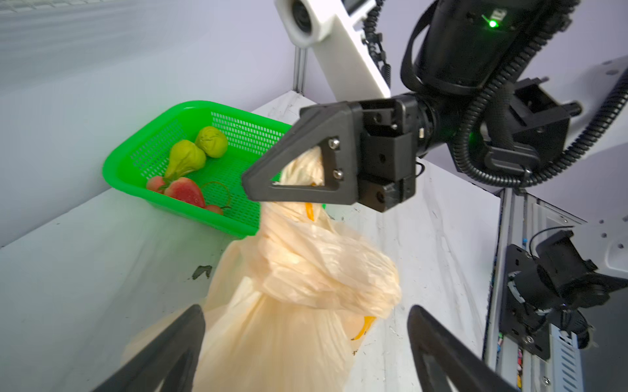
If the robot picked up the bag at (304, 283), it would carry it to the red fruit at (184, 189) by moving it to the left in the frame.
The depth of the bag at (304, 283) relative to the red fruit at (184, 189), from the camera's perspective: closer.
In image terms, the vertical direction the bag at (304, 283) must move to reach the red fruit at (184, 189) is up.
